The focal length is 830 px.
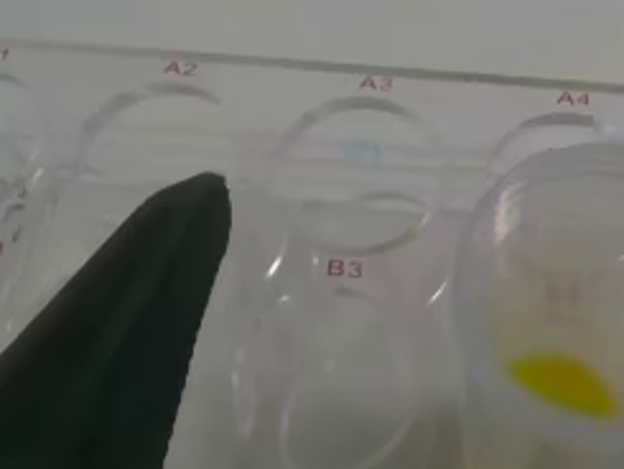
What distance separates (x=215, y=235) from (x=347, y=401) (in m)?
0.091

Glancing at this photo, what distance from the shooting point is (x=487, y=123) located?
8.73 inches

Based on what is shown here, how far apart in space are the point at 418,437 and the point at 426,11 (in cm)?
12.6

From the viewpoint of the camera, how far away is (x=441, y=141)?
221 millimetres

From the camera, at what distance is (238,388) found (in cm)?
20.3

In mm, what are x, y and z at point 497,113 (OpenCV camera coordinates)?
(51, -33, 224)

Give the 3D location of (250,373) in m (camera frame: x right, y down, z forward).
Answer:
(-0.014, 0.033, 0.204)

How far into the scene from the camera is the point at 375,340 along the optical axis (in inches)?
7.77

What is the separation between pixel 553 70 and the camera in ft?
0.753

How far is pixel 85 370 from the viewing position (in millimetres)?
90

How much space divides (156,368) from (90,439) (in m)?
0.015

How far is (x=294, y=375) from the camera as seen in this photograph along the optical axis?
0.201 metres

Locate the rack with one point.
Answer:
(436, 266)

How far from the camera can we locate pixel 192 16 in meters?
0.258

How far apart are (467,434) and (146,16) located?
0.157m
